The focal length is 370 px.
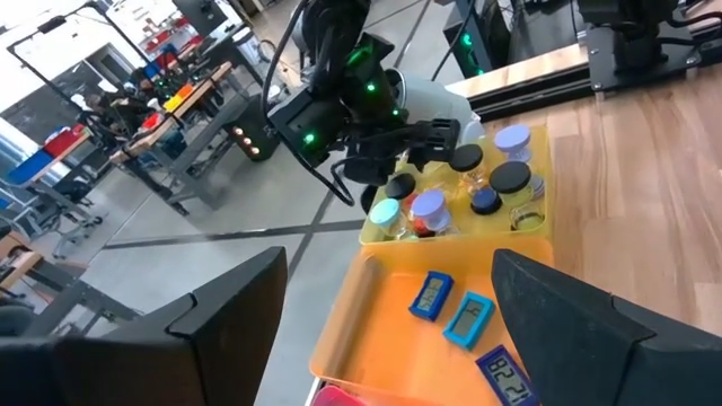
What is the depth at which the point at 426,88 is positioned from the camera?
0.554 m

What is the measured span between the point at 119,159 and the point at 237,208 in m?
1.372

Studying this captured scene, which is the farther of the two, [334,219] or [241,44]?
[241,44]

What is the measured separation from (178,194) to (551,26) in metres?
3.542

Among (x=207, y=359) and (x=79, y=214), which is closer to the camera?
(x=207, y=359)

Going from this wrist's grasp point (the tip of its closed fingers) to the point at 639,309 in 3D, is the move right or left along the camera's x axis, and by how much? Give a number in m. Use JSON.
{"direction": "right", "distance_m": 0.042}

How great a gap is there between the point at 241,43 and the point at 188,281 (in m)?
2.718

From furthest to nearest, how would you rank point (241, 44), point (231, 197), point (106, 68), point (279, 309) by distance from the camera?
point (106, 68)
point (241, 44)
point (231, 197)
point (279, 309)

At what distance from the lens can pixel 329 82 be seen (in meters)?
0.378

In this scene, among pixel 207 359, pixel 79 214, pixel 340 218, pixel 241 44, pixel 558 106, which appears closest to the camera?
pixel 207 359

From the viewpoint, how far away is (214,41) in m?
4.065

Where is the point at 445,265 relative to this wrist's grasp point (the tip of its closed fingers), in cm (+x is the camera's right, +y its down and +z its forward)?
(9.9, 6.0, 37.7)

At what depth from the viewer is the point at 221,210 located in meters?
3.401

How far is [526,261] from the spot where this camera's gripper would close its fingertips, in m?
0.036

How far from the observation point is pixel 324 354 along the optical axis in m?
0.447

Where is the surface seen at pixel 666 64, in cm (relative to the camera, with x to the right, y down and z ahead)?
(43.2, -20.2, 51.5)

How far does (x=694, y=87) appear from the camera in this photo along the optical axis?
490 mm

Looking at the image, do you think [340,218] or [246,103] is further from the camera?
[246,103]

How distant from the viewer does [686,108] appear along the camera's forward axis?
1.556ft

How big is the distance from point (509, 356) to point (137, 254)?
13.844 feet

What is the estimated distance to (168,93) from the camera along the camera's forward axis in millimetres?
3686

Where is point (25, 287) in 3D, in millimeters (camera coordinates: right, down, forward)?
(-2583, 616, 2765)

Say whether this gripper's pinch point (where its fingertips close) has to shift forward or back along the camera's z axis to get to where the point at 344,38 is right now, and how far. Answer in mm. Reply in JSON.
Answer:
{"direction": "forward", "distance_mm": 249}

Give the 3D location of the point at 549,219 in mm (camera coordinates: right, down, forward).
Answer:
(212, 15, 413)

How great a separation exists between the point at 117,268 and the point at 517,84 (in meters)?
4.259

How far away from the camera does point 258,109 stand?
11.786ft

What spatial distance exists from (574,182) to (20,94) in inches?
228.67
